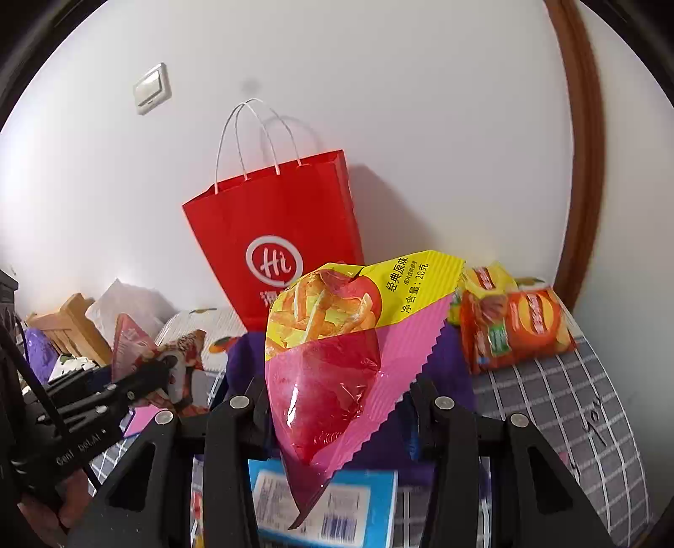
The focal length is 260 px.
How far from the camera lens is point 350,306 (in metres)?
0.088

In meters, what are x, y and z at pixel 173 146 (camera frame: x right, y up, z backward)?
(-0.312, 0.261, -0.353)

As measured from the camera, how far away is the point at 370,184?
0.399 meters

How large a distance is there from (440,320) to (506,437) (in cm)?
4.5

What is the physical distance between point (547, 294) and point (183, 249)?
2.266ft

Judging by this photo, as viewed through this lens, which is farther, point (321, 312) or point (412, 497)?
point (412, 497)

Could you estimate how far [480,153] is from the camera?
0.347m

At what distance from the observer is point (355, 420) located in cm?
6.9

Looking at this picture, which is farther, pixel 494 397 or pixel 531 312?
pixel 531 312

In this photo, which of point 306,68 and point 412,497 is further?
point 306,68

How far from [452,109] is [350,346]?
41.4cm

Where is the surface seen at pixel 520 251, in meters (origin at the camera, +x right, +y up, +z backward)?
(0.371, 0.075, -0.445)

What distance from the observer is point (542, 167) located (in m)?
0.339

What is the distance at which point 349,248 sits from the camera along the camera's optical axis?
0.332m

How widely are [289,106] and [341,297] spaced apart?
0.377 metres

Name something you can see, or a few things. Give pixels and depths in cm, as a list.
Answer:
- blue box [337,506]: 17.0 cm

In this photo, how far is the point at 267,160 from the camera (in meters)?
0.380

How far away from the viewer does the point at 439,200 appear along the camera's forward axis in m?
0.405
